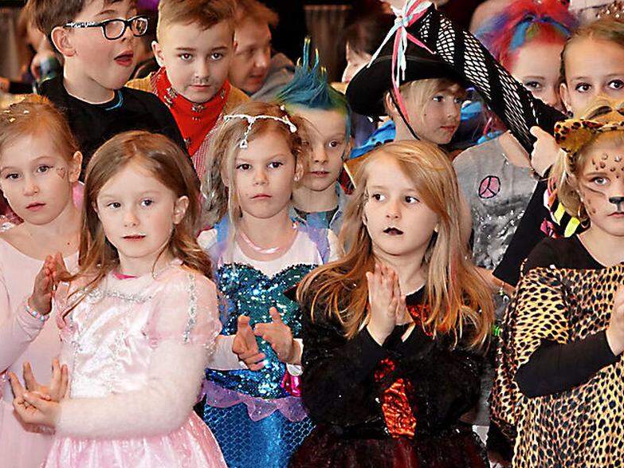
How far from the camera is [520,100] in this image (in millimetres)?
3747

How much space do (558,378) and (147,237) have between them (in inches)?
44.2

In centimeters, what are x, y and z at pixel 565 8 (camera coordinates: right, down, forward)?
(88, -78, 451)

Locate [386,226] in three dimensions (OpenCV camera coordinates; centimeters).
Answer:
(20, -2, 341)

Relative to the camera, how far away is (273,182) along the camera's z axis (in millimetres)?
3875

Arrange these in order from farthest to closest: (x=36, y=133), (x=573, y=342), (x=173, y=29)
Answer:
(x=173, y=29)
(x=36, y=133)
(x=573, y=342)

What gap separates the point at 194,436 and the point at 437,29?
146 cm

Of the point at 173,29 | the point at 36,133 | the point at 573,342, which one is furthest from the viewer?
the point at 173,29

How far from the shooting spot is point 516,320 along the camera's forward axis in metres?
3.23

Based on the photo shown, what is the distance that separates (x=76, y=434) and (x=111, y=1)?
70.8 inches

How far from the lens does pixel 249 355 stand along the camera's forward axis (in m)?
3.44

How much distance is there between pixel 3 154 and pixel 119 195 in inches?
23.3

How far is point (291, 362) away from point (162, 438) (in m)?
0.45

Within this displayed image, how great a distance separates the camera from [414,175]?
344cm

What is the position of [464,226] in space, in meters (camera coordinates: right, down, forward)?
(0.42, -0.02, 3.54)

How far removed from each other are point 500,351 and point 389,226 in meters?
0.44

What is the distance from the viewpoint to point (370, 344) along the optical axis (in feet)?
10.7

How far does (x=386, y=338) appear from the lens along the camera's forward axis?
10.8 feet

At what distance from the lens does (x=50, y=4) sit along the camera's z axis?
4480mm

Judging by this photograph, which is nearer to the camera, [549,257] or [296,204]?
[549,257]

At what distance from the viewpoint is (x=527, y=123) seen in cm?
374

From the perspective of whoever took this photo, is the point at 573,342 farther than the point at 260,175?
No

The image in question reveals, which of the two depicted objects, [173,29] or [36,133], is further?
[173,29]
